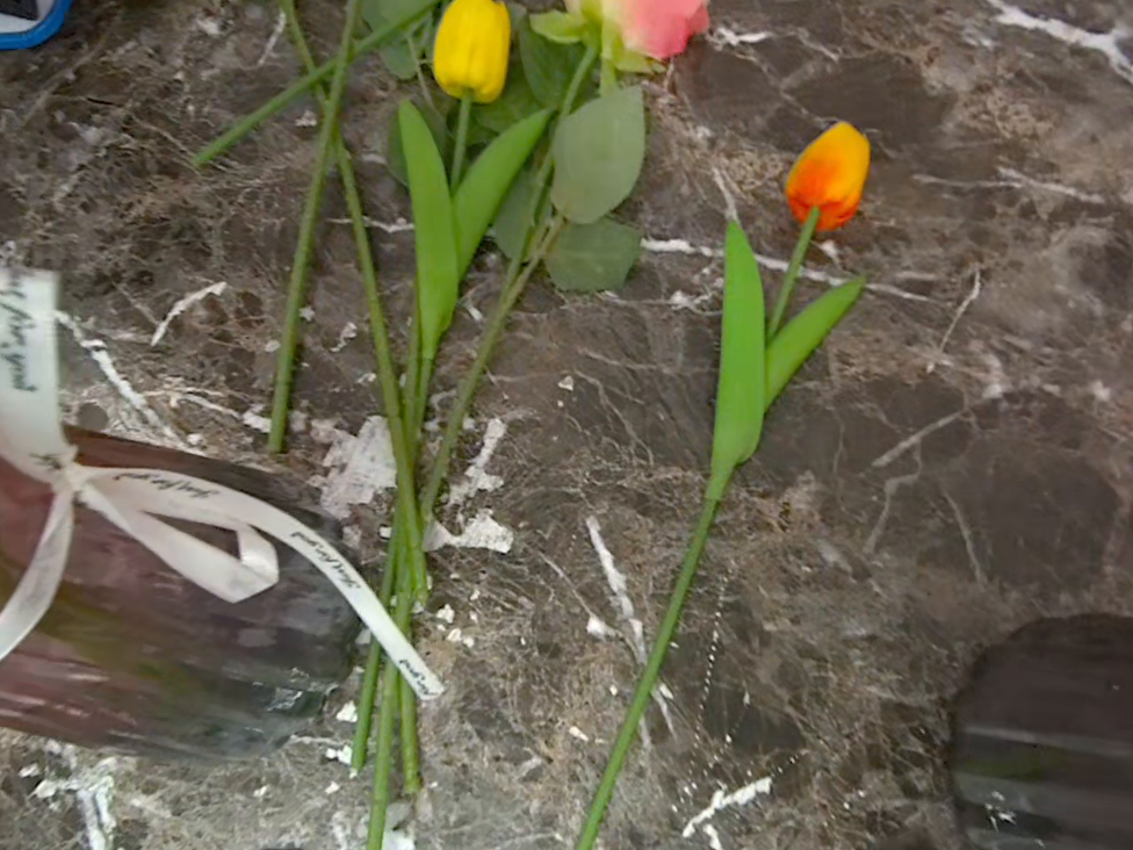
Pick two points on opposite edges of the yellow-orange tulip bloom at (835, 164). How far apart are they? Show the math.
True span ~ 3.8 cm
Edge pixels: (815, 208), (853, 127)
Span in the image = sqrt((853 - 815)**2 + (208 - 127)**2) = 89 px
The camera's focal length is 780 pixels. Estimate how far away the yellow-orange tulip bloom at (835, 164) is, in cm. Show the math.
Depth = focal length * true span / span in the image = 780 * 3.8 / 89 = 33.3 cm
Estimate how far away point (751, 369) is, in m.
0.32
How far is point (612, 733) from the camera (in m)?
0.30
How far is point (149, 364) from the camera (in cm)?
36.2
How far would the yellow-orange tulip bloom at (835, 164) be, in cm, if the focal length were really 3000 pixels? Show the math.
Depth = focal length * true span / span in the image = 3000 * 3.8 / 89 = 128.1 cm
